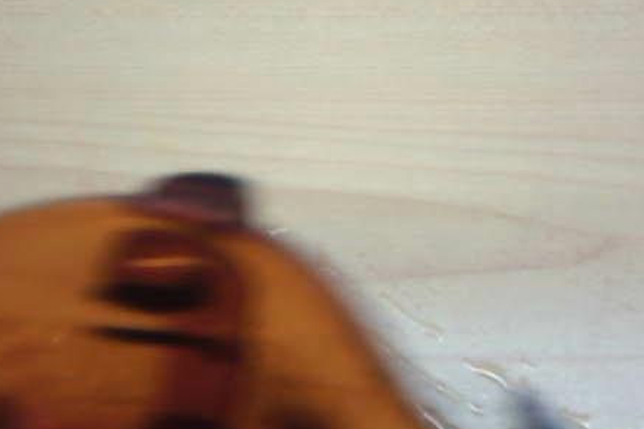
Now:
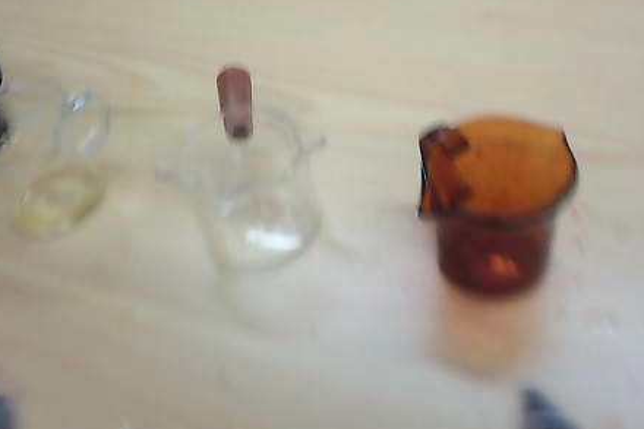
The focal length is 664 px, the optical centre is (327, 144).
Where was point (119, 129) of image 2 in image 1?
out of view
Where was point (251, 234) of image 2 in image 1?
out of view
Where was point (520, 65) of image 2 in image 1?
[270, 75]
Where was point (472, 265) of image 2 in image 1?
out of view
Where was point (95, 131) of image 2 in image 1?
out of view
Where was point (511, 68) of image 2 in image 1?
[253, 82]
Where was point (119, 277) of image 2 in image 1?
out of view
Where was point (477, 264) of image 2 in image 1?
out of view
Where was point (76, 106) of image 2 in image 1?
out of view
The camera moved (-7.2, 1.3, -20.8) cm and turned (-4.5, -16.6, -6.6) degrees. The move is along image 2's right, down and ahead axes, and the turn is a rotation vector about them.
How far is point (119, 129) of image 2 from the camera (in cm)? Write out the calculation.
Same point in image 1: out of view, so can't triangulate
Estimated depth ≈ 40.6 cm
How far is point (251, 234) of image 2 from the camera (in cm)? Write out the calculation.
Same point in image 1: out of view, so can't triangulate
Estimated depth ≈ 33.5 cm
